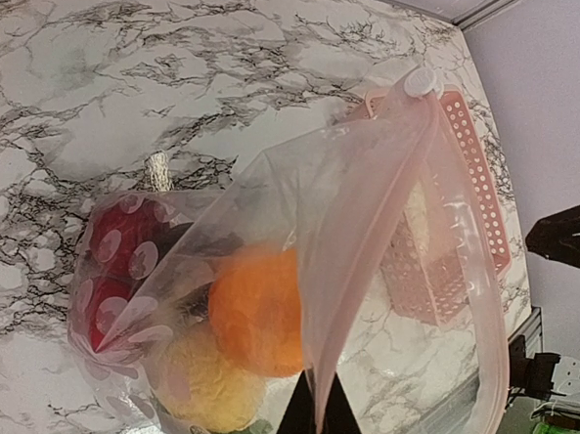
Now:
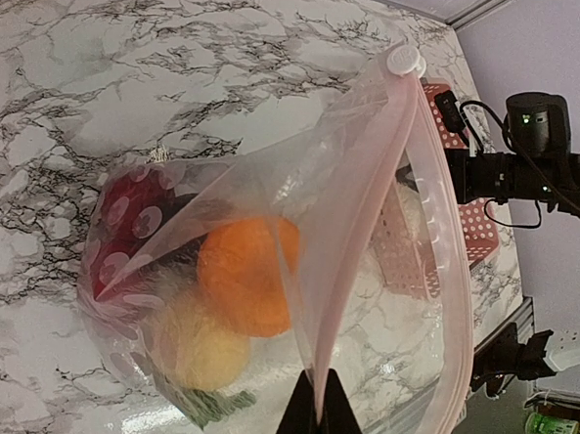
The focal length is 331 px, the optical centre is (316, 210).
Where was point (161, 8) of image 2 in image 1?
[148, 13]
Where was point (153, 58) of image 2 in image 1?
[139, 68]
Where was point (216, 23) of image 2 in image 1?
[208, 29]
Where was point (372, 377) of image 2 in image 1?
[377, 402]
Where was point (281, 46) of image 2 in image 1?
[279, 52]
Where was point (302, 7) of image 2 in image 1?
[302, 8]
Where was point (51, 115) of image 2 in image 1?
[30, 136]
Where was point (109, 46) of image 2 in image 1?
[91, 57]
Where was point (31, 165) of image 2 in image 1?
[11, 191]
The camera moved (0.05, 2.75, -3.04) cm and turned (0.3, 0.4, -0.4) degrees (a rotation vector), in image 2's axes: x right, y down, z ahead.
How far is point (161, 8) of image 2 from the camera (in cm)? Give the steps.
Same point in image 1: (148, 13)
Lens distortion: too large to triangulate
Depth by eye: about 34.3 cm
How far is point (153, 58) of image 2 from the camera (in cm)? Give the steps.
Same point in image 1: (139, 68)
Lens distortion: too large to triangulate
Depth by eye: about 33.3 cm
